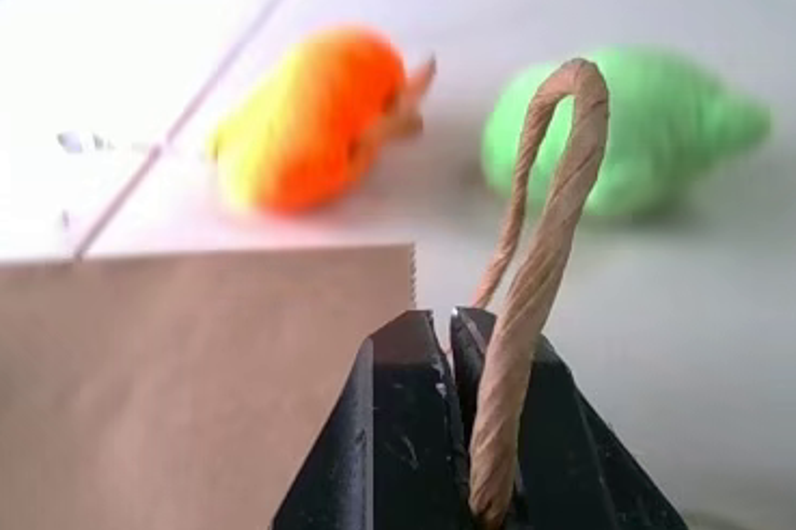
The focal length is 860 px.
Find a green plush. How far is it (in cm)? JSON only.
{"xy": [680, 121], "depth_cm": 30.4}
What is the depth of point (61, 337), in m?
0.269
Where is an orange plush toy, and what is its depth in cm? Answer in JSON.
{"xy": [305, 138], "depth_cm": 32.6}
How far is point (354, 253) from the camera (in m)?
0.312
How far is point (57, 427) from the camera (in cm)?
23.6
